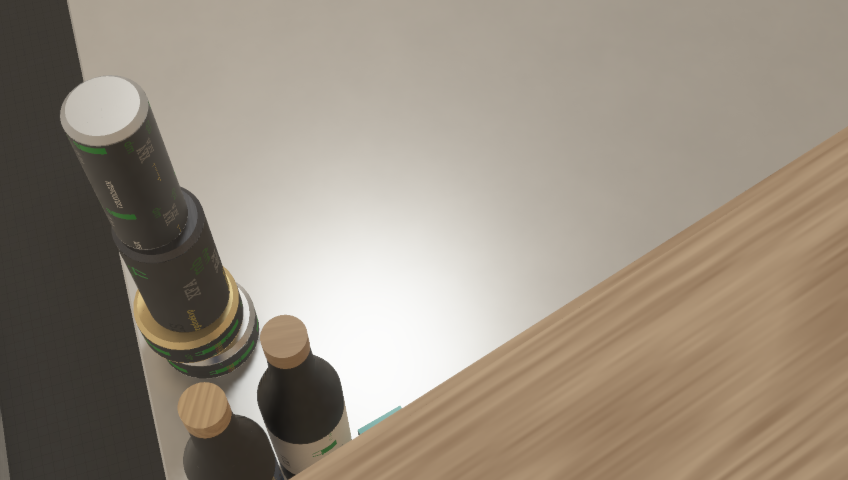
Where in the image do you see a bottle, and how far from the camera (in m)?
(223, 439), 0.684 m

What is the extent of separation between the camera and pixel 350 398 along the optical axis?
2.996ft

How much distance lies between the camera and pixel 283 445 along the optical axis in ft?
2.575

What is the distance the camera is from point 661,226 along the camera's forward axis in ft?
3.263

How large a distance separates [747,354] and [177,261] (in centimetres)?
46.7

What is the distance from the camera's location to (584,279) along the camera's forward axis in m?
0.968

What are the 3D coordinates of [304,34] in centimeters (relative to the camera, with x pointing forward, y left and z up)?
(111.1, 12.1, 20.9)

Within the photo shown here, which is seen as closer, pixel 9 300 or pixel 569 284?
pixel 569 284

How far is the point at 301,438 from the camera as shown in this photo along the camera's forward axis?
763 mm

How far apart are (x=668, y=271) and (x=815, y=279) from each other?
57mm

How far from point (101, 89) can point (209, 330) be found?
0.261m

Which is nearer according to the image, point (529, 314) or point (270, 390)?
point (270, 390)

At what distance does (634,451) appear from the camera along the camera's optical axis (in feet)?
1.287

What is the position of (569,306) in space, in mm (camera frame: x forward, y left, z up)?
(421, -56, -26)

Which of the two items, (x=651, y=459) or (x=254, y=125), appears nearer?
(x=651, y=459)

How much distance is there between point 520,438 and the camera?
395mm

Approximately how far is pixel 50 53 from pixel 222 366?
57.53 inches

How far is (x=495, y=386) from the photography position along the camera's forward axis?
0.405 meters
